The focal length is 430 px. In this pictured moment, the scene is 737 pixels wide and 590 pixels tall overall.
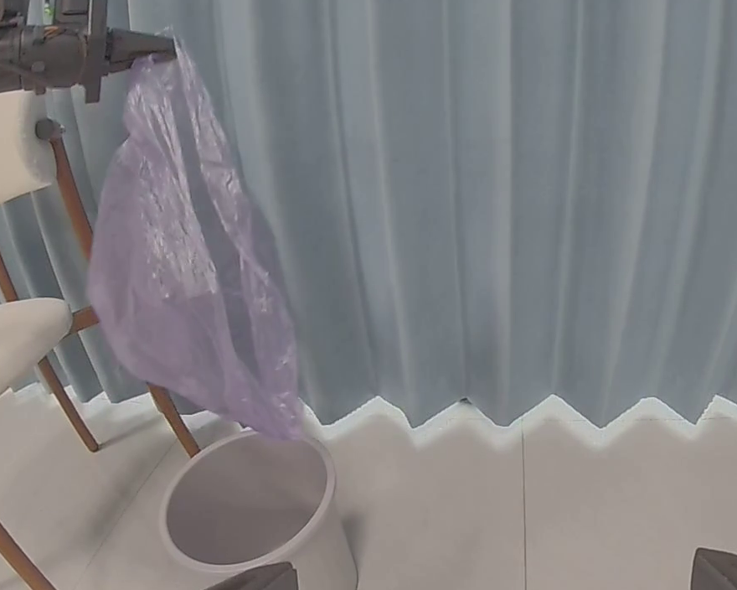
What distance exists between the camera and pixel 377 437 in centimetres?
92.0

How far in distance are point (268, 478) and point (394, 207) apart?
459mm

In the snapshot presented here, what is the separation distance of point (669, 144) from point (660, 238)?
0.152 meters

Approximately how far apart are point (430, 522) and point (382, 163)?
0.600 meters

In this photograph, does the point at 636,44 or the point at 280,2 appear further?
the point at 280,2

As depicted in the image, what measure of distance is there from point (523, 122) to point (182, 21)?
581 millimetres

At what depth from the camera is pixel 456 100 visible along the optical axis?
638 mm

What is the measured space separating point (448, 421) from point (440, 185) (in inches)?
20.18

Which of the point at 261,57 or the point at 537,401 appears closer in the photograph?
the point at 261,57

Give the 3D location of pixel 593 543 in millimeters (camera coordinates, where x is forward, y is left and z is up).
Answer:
(575, -353, -410)

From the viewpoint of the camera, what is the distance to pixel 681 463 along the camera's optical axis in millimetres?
659

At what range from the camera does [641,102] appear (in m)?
0.498

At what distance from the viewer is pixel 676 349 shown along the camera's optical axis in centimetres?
68.2

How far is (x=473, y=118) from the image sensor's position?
61.9cm

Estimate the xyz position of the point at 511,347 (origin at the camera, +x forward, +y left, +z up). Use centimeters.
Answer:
(74.3, -25.2, -9.1)

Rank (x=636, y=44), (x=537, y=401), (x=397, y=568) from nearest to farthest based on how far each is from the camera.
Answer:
1. (x=636, y=44)
2. (x=397, y=568)
3. (x=537, y=401)

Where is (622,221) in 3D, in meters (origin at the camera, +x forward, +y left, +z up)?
(0.584, -0.377, 0.122)

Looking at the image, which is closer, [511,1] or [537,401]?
[511,1]

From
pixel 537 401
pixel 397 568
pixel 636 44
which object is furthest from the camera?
pixel 537 401

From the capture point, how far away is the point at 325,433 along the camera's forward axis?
967 mm

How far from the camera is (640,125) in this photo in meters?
0.510

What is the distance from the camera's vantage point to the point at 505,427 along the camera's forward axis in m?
0.869

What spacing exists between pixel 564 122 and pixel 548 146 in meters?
0.043
